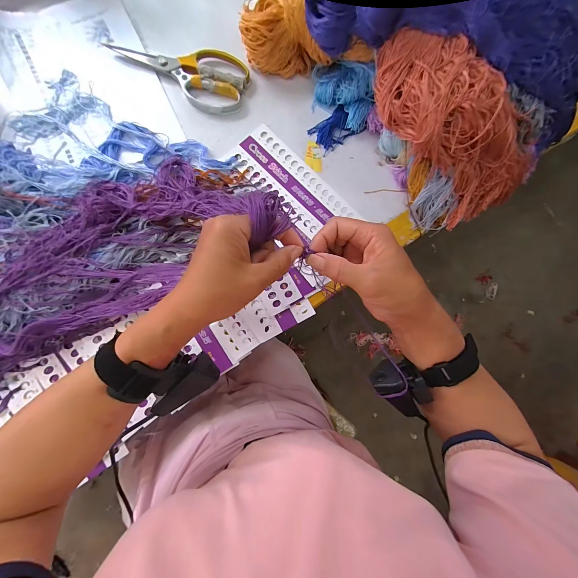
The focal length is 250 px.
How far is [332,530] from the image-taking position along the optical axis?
166mm

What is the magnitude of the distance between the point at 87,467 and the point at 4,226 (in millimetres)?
337

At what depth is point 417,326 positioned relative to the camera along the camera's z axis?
244 mm

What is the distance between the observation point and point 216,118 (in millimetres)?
394

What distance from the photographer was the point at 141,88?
1.285ft

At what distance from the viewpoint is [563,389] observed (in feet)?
3.600

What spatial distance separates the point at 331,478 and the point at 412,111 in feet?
1.355

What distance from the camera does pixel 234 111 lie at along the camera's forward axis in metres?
0.396

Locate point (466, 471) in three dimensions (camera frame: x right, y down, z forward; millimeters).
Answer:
(158, 163, 226)

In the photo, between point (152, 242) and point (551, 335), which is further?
point (551, 335)

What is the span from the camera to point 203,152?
0.386 meters

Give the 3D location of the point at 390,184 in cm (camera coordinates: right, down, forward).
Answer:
(16.0, -16.4, 39.9)

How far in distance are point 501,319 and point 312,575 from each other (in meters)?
1.259

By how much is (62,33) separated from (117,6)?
0.320 feet

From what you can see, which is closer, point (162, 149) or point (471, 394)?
point (471, 394)

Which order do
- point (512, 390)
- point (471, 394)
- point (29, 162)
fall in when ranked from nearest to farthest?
1. point (471, 394)
2. point (29, 162)
3. point (512, 390)

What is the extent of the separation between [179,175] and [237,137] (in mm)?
110

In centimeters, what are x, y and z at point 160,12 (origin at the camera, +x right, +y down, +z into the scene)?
(-21.0, -45.1, 41.3)

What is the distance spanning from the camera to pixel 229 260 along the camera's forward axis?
0.198 metres

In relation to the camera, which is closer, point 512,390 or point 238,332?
point 238,332

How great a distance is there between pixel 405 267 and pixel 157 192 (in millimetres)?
334

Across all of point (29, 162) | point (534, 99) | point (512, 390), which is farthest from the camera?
point (512, 390)

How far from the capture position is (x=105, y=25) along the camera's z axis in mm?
403
